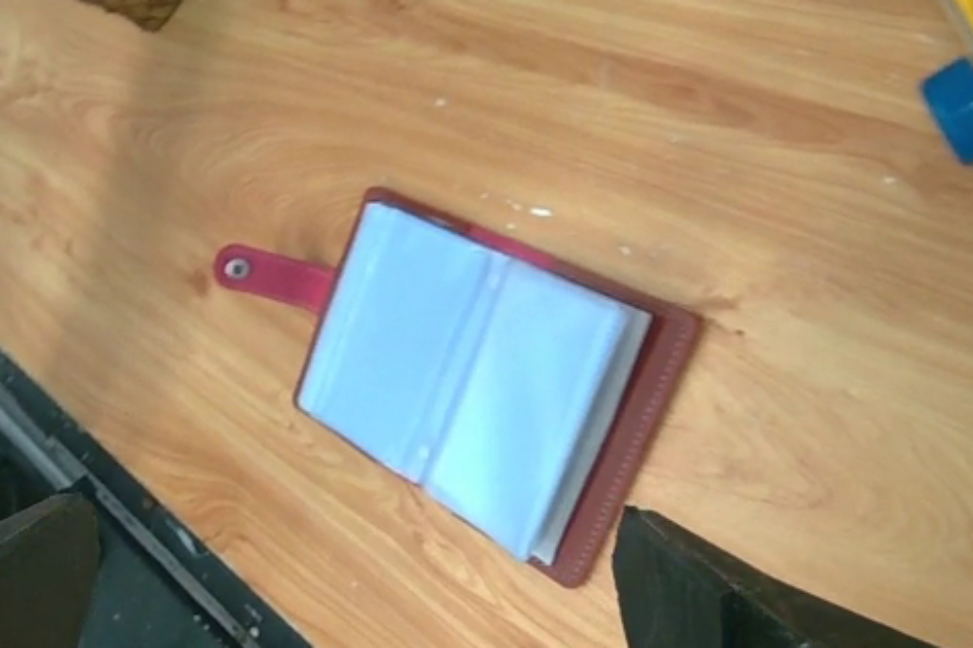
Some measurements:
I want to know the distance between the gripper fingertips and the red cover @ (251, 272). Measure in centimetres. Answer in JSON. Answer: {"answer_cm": 25.7}
